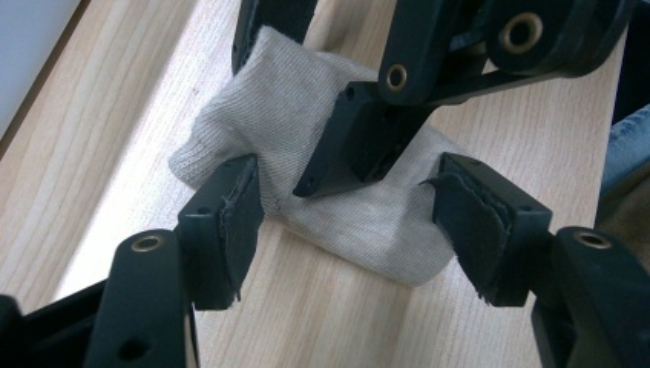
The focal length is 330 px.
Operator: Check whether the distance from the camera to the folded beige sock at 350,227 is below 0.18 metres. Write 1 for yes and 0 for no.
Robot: 1
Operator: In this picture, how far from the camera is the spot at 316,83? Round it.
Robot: 0.10 metres or so.
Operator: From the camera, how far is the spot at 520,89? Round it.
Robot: I'd say 0.13 metres.
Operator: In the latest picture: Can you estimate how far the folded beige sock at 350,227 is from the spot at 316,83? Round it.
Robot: Looks like 0.05 metres.
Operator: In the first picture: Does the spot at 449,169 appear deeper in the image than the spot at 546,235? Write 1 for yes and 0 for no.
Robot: 1
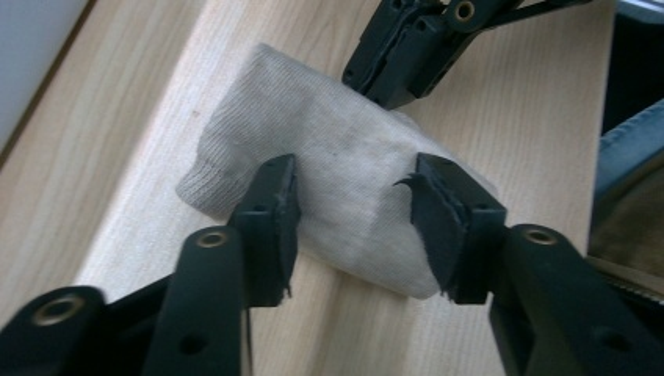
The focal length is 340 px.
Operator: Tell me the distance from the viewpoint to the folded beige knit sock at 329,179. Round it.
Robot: Close to 0.10 metres.
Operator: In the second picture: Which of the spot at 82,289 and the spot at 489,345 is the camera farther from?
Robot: My answer is the spot at 489,345.
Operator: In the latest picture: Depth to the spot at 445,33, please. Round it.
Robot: The depth is 0.09 metres.
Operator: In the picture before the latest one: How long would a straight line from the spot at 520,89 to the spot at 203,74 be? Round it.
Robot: Estimated: 0.13 metres.
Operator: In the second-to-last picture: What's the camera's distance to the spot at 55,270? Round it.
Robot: It's roughly 0.12 metres from the lens.
